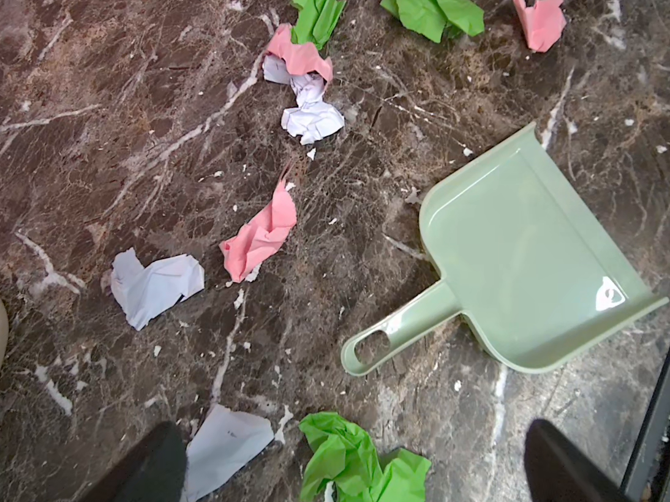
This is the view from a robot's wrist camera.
To centre the white scrap at (226, 450) by trimming the frame, which side should I trim, right or left? Right
Would the white scrap at (226, 450) be right of centre in a horizontally flipped copy of this image? Yes
